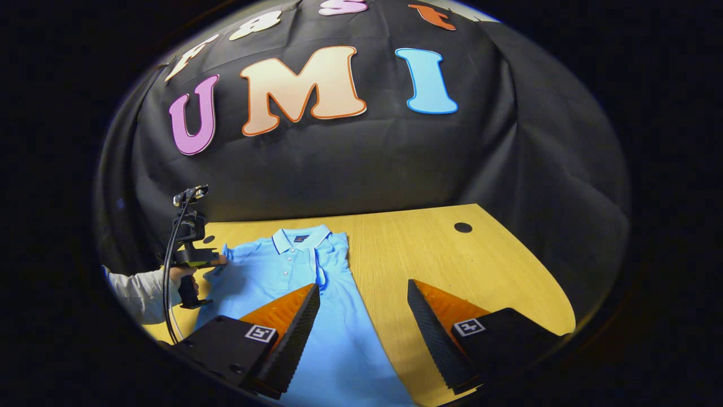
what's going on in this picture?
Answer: a gripper is held over a wooden table with a light blue polo shirt laid out on it, while a hand holds another device at the left and colourful letters hang on a black cloth behind.
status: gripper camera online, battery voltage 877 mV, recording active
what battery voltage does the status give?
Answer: 877 mV
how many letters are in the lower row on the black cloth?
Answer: there are three letters in the lower row.
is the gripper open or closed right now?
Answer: the gripper is open.
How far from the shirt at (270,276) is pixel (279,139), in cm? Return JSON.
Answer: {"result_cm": 41}
